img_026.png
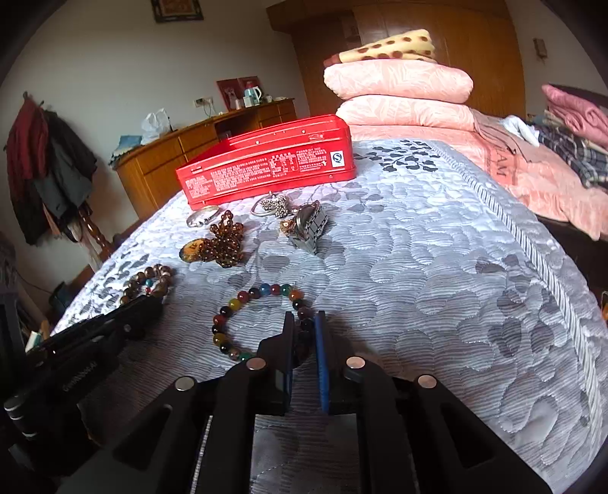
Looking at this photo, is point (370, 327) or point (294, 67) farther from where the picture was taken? point (294, 67)
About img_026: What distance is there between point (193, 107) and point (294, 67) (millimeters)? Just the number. 2389
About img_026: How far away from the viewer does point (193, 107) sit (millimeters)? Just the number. 1819
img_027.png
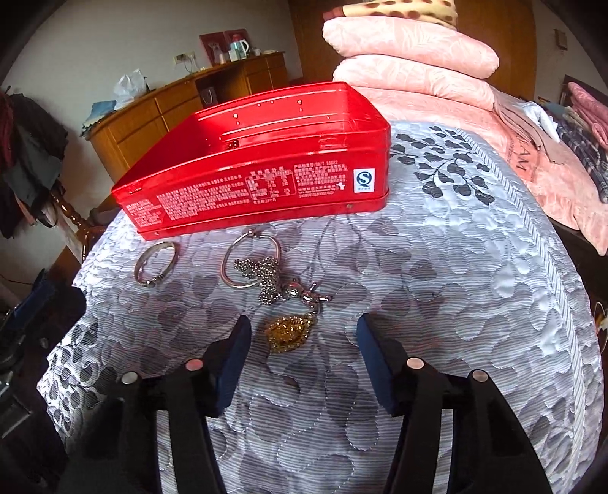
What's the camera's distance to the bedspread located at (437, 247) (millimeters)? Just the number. 147
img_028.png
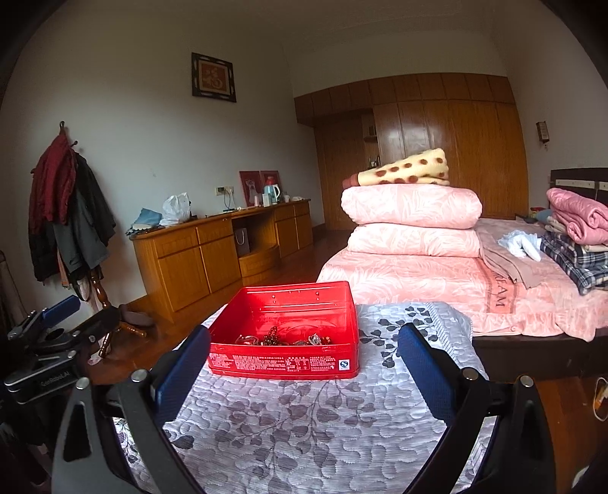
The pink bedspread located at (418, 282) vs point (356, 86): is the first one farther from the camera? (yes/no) No
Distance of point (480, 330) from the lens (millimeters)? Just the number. 632
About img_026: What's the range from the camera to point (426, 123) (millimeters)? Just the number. 753
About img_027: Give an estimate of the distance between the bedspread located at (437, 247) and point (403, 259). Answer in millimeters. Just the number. 30
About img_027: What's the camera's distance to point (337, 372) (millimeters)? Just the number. 109
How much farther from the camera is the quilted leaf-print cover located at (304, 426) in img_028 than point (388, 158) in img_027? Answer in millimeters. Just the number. 92
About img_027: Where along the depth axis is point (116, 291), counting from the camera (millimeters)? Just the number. 167
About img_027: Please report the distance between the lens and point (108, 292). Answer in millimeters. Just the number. 167
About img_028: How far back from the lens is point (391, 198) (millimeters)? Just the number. 936
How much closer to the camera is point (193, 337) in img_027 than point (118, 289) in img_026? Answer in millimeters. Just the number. 67
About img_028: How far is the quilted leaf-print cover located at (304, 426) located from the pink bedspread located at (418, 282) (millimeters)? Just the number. 687
